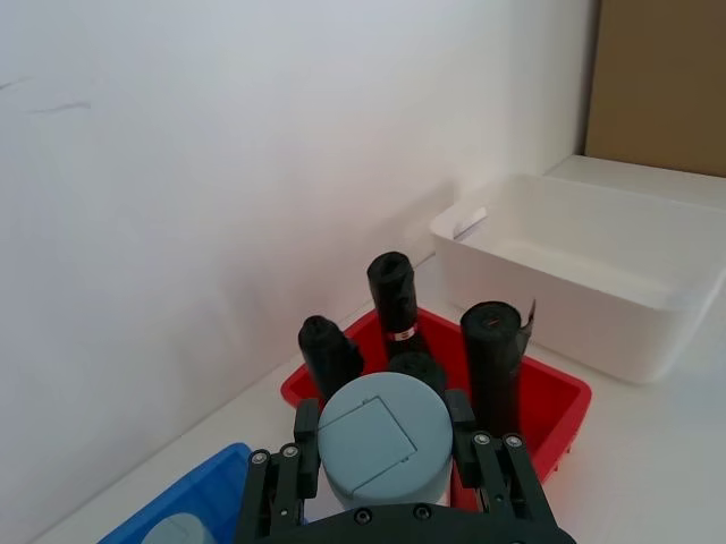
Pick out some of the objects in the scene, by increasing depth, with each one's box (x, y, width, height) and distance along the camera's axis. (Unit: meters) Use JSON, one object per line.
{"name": "black cylinder", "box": [388, 351, 58, 46], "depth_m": 0.312}
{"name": "black cylinder", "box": [461, 301, 70, 135], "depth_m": 0.328}
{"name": "black cylinder", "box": [298, 315, 66, 85], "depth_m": 0.369}
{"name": "blue plastic bin", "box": [99, 443, 152, 101], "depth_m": 0.388}
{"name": "red plastic bin", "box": [281, 309, 310, 201], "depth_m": 0.406}
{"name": "black cylinder", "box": [368, 252, 61, 108], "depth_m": 0.412}
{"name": "white plastic bin", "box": [431, 176, 295, 207], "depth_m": 0.579}
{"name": "brown cardboard box", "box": [585, 0, 141, 177], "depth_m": 0.759}

